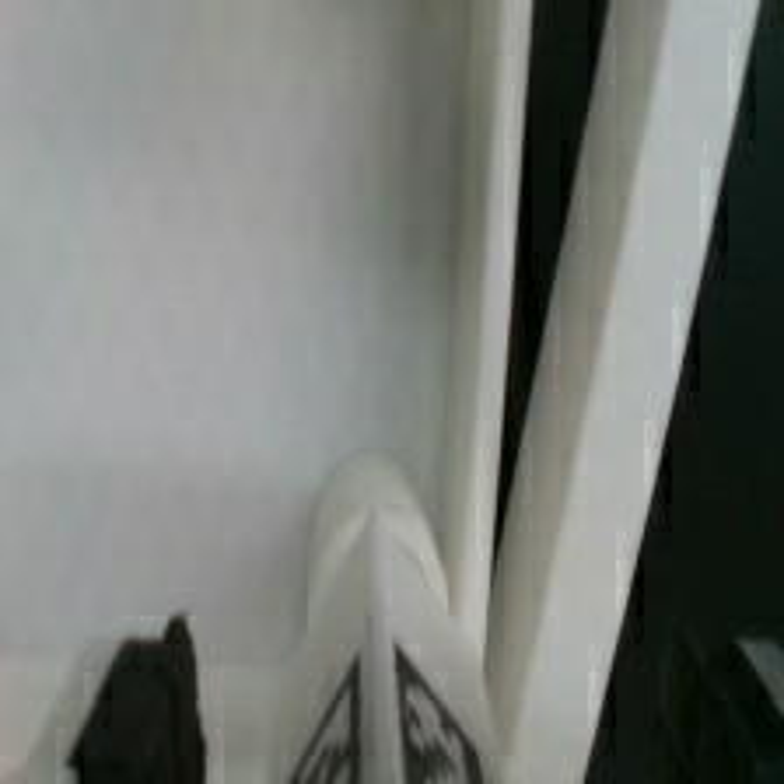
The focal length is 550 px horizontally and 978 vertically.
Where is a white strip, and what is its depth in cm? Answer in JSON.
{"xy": [666, 92], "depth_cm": 11.9}
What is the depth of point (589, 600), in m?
0.132
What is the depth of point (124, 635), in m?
0.145
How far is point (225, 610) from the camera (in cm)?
14.8
